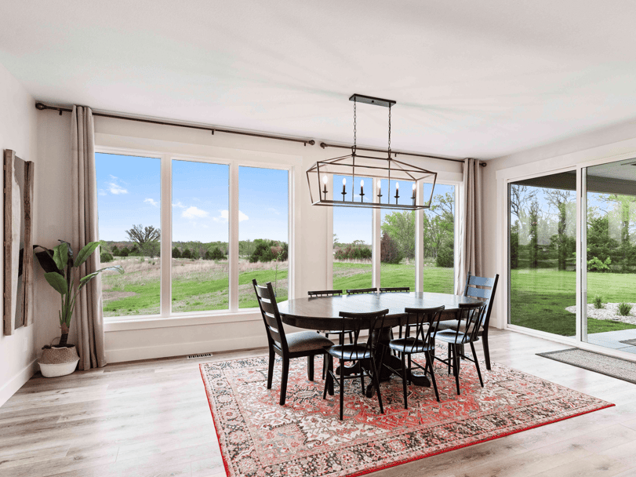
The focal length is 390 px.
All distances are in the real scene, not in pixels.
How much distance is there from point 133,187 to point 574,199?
5.33m

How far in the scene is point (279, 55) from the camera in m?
2.85

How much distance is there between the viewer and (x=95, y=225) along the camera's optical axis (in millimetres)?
4048

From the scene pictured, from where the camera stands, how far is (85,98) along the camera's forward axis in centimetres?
380

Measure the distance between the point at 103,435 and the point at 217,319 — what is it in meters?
2.09

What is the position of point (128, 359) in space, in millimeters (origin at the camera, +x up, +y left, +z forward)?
(-1302, 2023, 4250)

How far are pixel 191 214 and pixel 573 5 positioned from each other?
3.99 meters

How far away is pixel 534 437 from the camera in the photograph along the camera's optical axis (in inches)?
96.7

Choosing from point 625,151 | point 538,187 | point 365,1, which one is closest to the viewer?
point 365,1

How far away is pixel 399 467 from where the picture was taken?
215 centimetres

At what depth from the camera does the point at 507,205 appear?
5.81 metres

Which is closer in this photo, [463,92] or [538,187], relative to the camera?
[463,92]

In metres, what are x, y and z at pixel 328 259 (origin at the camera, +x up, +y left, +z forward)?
(-0.28, -0.14, 5.15)

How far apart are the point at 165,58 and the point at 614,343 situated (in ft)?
17.7

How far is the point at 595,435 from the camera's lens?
8.10 ft

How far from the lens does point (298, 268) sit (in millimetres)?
4975

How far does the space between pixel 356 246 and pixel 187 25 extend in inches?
140

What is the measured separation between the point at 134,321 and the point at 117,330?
18 cm

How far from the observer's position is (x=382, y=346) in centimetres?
313

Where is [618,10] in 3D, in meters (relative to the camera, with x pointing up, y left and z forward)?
(1.30, -1.72, 2.20)

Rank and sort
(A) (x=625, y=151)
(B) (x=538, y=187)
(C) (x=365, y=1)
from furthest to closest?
1. (B) (x=538, y=187)
2. (A) (x=625, y=151)
3. (C) (x=365, y=1)

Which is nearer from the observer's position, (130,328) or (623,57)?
(623,57)

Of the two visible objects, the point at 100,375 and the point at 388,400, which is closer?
the point at 388,400
